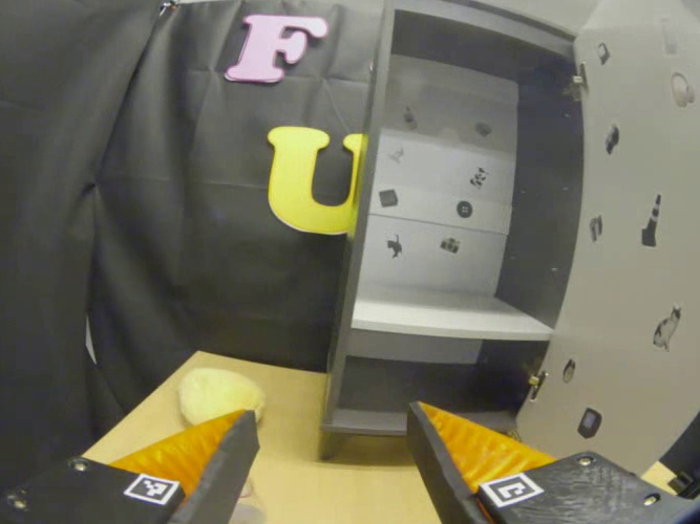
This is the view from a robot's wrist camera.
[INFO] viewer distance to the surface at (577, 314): 43.2 centimeters
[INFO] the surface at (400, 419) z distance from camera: 52.3 centimeters
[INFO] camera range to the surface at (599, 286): 39.0 centimeters
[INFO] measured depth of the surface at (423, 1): 38.0 centimeters
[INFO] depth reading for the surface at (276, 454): 53.6 centimeters
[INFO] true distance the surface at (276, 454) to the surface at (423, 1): 95.9 centimeters
